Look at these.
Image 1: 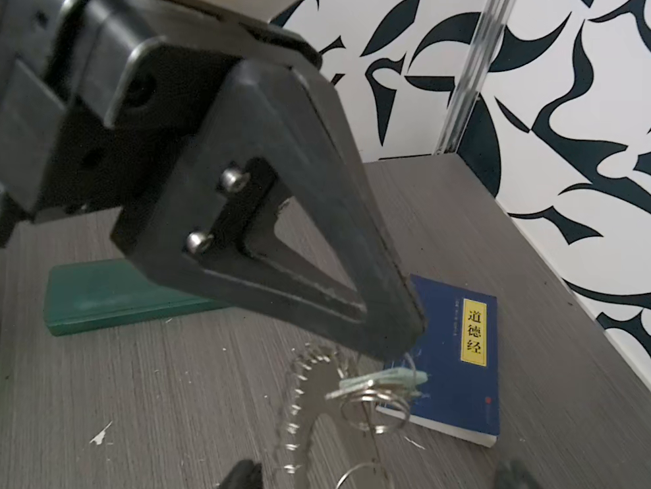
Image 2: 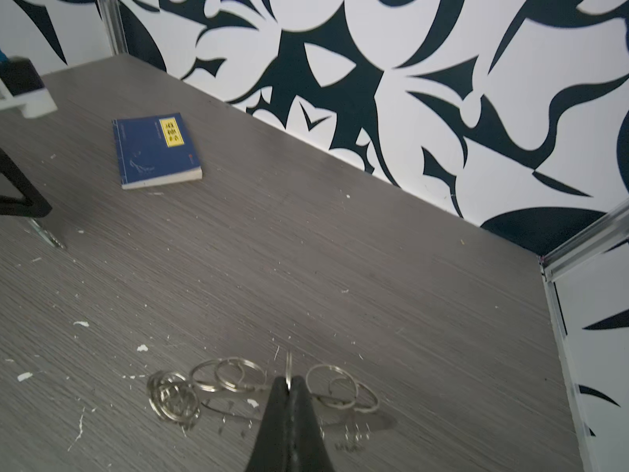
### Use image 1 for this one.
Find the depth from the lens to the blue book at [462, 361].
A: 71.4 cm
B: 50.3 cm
B

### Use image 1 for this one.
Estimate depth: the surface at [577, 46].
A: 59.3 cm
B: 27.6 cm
A

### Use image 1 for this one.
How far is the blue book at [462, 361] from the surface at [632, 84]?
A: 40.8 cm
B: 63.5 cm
A

